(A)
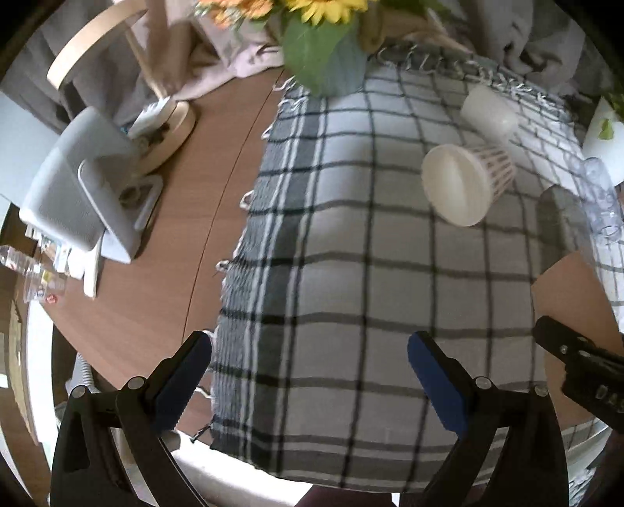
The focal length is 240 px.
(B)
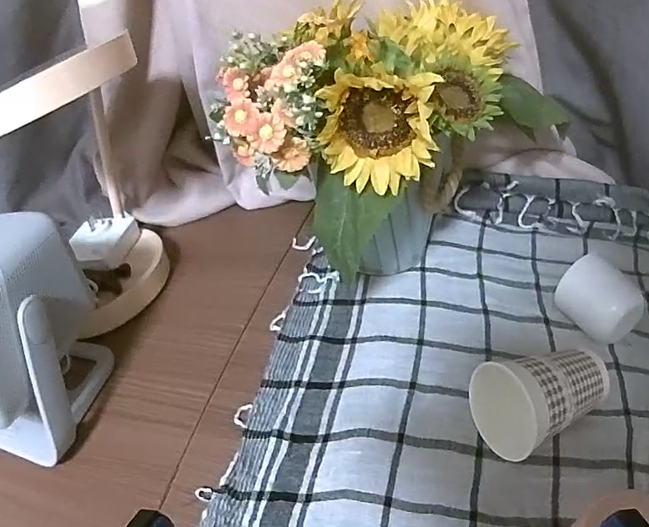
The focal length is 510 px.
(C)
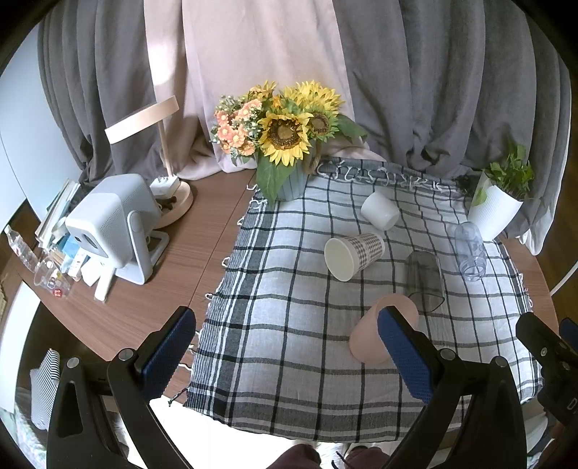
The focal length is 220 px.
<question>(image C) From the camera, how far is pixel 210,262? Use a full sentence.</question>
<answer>In camera coordinates, pixel 210,262 has a depth of 41.8 centimeters.</answer>
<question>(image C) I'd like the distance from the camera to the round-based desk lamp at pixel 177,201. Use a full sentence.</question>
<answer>The range from the camera to the round-based desk lamp at pixel 177,201 is 50.9 centimeters.</answer>
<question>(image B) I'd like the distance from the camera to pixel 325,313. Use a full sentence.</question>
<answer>The camera sees pixel 325,313 at a depth of 49.5 centimeters.</answer>
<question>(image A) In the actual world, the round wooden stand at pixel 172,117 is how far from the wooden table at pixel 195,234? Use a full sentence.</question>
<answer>The estimated distance from the wooden table at pixel 195,234 to the round wooden stand at pixel 172,117 is 26.3 centimeters.</answer>
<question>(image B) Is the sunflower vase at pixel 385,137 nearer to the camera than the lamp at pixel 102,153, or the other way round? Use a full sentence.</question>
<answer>Between the lamp at pixel 102,153 and the sunflower vase at pixel 385,137, the lens is nearest to the sunflower vase.</answer>
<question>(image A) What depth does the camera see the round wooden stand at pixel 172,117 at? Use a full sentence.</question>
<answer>The camera sees the round wooden stand at pixel 172,117 at a depth of 31.9 centimeters.</answer>
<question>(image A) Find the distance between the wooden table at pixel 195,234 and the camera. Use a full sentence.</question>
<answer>The wooden table at pixel 195,234 lies at roughly 25.7 centimeters from the camera.</answer>
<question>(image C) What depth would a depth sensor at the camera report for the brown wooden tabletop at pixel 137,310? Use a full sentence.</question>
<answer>In camera coordinates, the brown wooden tabletop at pixel 137,310 has a depth of 34.7 centimeters.</answer>
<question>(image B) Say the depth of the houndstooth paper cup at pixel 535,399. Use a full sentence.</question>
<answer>From the look of it, the houndstooth paper cup at pixel 535,399 is 30.2 centimeters from the camera.</answer>
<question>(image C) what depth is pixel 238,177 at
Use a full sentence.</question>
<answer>The distance between the lens and pixel 238,177 is 62.1 centimeters.</answer>
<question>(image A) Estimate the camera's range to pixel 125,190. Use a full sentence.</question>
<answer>The camera sees pixel 125,190 at a depth of 31.3 centimeters.</answer>
